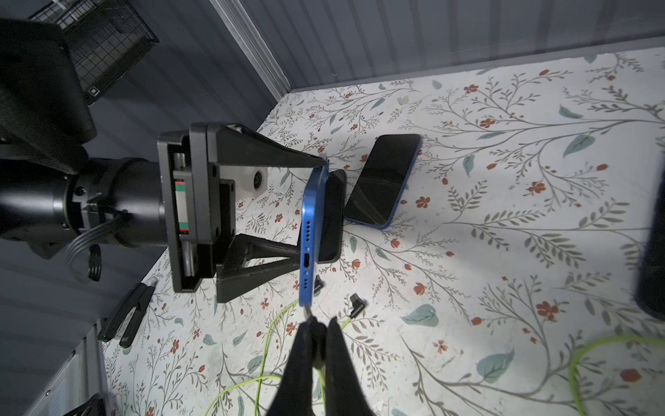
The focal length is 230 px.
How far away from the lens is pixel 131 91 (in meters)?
0.501

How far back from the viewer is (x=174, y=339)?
14.68 inches

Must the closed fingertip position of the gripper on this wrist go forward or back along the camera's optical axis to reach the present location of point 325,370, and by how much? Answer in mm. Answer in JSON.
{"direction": "back", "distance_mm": 24}

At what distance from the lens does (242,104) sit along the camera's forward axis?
0.679 m

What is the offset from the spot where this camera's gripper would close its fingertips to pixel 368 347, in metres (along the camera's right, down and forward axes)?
(0.046, 0.084, 0.140)

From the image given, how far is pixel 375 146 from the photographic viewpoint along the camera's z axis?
14.65 inches

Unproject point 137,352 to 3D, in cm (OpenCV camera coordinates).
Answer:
(-31.7, 23.8, 40.0)

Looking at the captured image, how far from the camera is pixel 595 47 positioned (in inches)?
11.31

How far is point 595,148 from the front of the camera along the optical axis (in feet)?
0.750

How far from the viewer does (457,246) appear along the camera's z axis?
243 mm

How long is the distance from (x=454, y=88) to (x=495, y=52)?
0.296 ft

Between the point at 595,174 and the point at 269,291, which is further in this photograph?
the point at 269,291

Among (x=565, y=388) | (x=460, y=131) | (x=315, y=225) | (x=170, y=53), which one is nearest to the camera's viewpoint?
(x=315, y=225)

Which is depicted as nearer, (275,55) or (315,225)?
(315,225)

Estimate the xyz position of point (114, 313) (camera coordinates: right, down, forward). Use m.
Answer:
(-0.375, 0.183, 0.420)

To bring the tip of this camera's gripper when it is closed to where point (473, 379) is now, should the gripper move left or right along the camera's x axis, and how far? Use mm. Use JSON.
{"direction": "right", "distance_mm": 121}

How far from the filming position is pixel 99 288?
1.677 ft

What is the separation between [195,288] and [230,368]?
0.646 ft

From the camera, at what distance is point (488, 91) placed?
0.330 m

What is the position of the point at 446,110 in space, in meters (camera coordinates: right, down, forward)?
(0.187, -0.132, 0.351)

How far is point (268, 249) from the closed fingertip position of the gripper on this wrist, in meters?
0.119

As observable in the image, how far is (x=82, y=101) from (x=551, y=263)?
0.363 m

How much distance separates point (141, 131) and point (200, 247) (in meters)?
0.512

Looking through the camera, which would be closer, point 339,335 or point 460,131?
point 339,335

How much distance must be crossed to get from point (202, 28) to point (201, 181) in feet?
2.078

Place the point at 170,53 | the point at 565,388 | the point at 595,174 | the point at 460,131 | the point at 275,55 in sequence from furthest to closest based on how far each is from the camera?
1. the point at 275,55
2. the point at 170,53
3. the point at 460,131
4. the point at 595,174
5. the point at 565,388

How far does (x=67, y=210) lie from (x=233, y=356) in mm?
252
